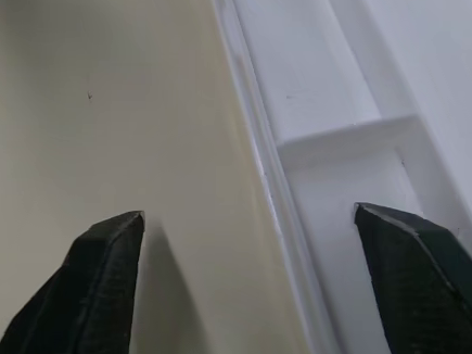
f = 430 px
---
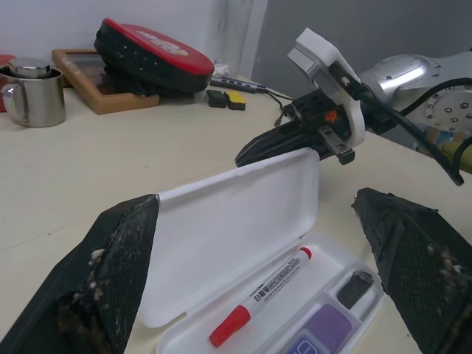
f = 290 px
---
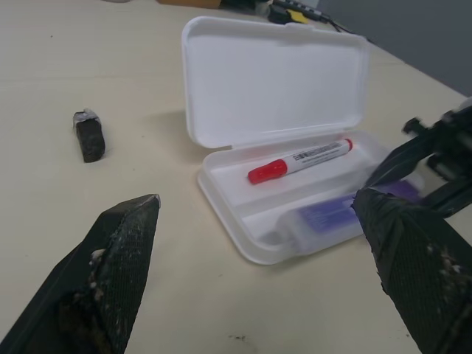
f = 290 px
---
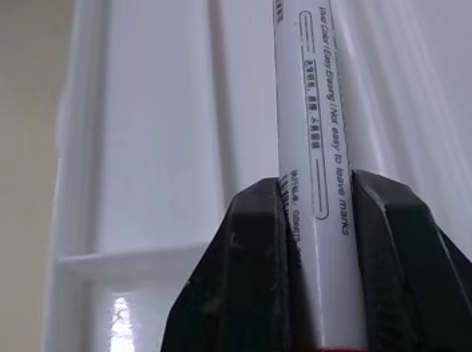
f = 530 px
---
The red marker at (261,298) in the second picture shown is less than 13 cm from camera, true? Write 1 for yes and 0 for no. 0
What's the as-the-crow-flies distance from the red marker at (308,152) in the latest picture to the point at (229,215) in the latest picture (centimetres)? 2.2 cm.
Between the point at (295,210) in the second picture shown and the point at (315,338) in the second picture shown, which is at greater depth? The point at (295,210) in the second picture shown.
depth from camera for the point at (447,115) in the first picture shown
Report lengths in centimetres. 12.2 cm.
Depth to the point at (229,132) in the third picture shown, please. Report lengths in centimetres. 22.0 cm.
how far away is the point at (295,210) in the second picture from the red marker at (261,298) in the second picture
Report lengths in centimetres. 9.7 cm.
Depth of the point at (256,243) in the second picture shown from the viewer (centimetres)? 26.3 cm.
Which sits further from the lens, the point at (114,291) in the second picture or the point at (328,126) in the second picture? The point at (328,126) in the second picture.
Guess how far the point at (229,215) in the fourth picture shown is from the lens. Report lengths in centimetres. 7.8 cm.
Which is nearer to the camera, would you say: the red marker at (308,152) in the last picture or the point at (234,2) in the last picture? The red marker at (308,152) in the last picture.
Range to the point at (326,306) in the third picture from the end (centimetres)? 24.6 cm.
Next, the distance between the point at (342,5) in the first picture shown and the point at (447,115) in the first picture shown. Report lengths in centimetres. 4.8 cm.
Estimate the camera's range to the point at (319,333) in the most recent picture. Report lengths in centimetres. 7.9 cm.
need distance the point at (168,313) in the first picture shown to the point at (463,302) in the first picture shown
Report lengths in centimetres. 6.3 cm.
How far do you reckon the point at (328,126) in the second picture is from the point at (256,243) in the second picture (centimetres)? 12.7 cm.
